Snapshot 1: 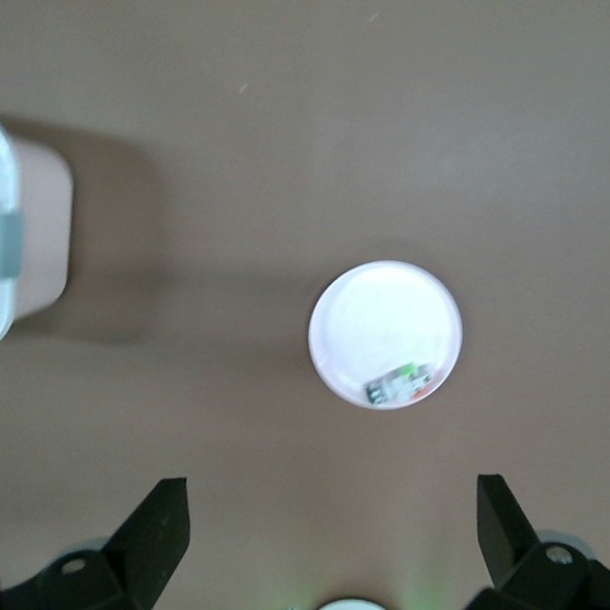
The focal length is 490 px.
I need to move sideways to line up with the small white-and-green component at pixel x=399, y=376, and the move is 5.7 cm right.
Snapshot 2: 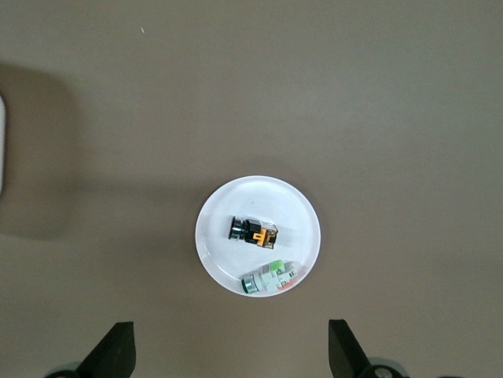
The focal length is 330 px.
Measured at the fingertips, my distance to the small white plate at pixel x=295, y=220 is 33.4 cm.
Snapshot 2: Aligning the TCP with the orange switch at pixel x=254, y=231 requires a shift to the right.
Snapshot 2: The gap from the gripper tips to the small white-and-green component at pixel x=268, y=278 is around 31.9 cm.
